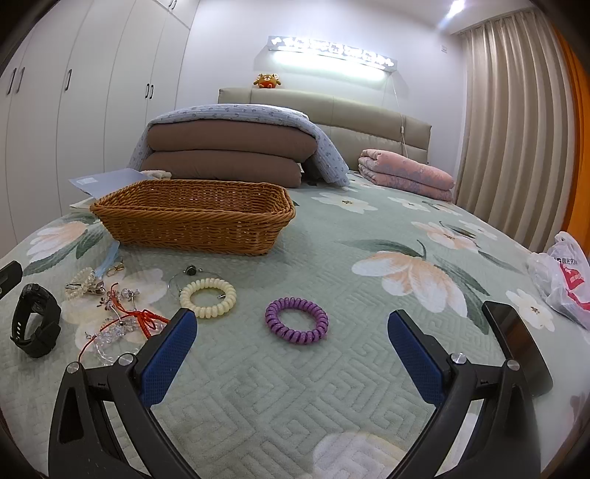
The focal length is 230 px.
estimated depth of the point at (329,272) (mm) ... 275
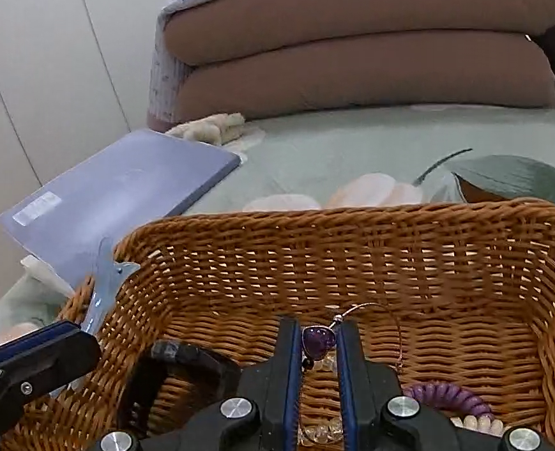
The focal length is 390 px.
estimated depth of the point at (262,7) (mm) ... 513
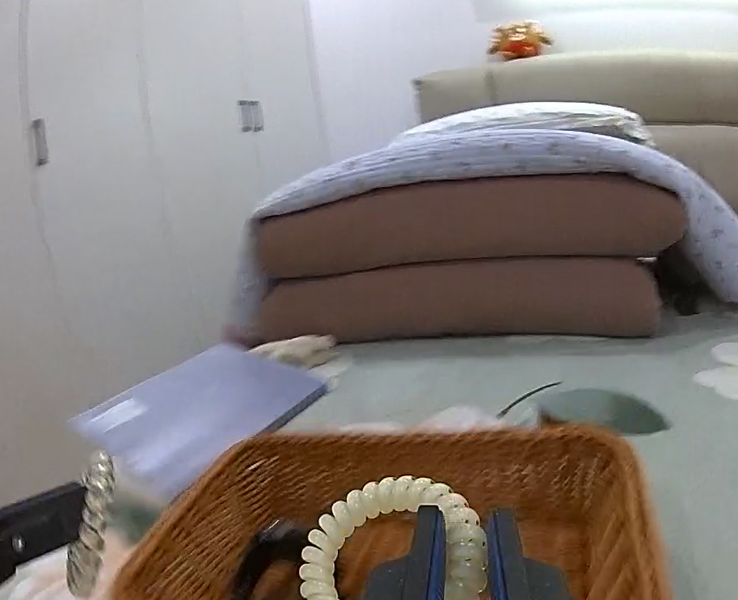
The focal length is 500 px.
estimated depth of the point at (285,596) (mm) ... 259
